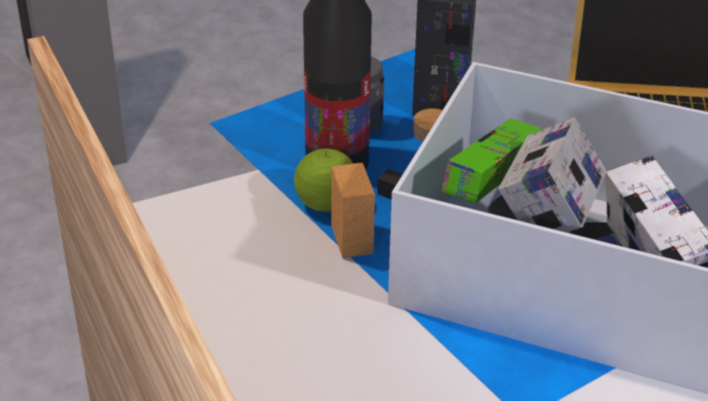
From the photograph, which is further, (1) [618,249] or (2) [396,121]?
(2) [396,121]

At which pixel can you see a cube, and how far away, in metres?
(387, 183), 1.658 metres

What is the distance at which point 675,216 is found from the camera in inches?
57.19

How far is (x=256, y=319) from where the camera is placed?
1488mm

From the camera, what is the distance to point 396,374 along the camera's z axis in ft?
4.66

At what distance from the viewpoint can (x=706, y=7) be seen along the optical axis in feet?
5.88

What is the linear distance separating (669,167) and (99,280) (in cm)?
72.5

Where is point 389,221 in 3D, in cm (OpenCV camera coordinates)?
(4.6, 2.8, 163.4)

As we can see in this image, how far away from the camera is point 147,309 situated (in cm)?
118.8

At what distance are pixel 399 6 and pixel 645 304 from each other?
254.3cm

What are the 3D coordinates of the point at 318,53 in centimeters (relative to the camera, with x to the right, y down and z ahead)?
(-4.5, -18.6, 158.8)

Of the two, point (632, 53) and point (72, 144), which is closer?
point (72, 144)

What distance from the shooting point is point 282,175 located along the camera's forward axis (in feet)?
5.62

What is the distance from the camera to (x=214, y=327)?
147.6 cm

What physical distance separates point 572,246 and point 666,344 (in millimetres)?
158

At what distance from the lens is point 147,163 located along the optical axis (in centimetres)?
315.4

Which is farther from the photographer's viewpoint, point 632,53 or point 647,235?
point 632,53

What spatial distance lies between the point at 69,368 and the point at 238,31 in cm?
139.5
